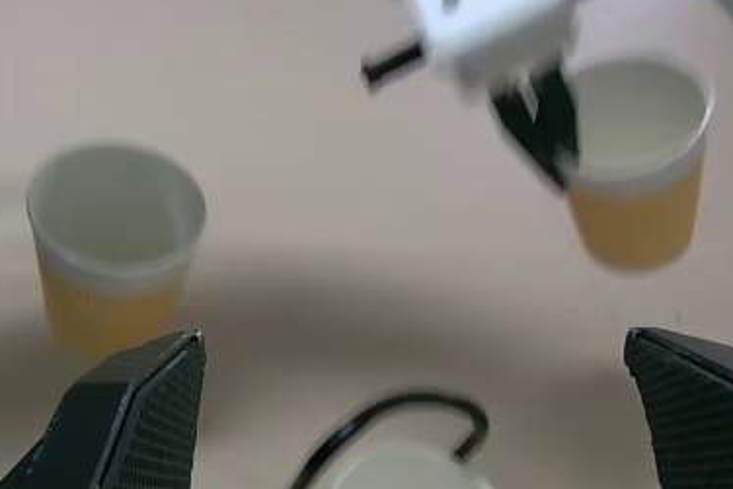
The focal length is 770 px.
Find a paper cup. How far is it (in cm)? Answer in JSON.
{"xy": [117, 211], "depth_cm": 34.9}
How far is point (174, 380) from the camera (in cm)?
8.9
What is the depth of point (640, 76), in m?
0.365
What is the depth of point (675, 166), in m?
0.319
